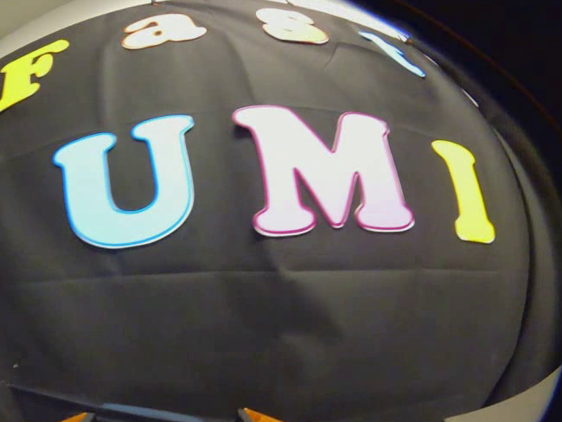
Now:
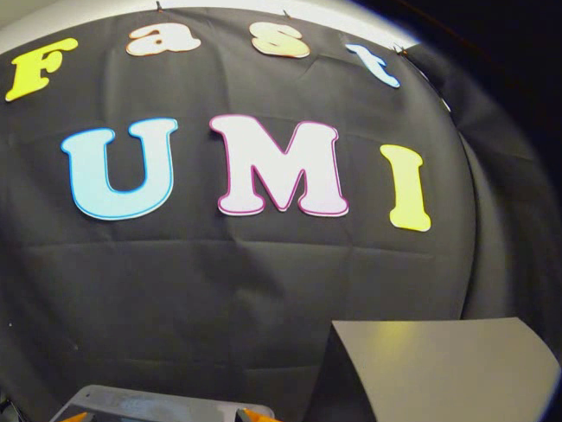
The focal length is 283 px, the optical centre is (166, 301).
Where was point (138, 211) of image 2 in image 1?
[151, 235]
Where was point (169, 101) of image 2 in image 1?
[180, 95]
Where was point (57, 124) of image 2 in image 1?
[50, 132]
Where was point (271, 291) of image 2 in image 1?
[326, 334]
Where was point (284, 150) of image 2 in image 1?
[330, 147]
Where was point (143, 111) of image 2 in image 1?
[148, 110]
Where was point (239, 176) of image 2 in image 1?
[279, 184]
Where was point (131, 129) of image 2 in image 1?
[136, 131]
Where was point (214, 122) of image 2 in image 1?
[239, 115]
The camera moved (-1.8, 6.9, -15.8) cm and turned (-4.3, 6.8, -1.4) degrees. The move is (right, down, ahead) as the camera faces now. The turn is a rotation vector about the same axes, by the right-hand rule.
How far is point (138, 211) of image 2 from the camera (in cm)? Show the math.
Same point in image 1: (151, 235)
Lens distortion: too large to triangulate
Depth by eye ≈ 67.5 cm
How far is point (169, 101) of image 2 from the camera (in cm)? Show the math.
Same point in image 1: (180, 95)
Lens distortion: too large to triangulate
Depth by eye ≈ 56.8 cm
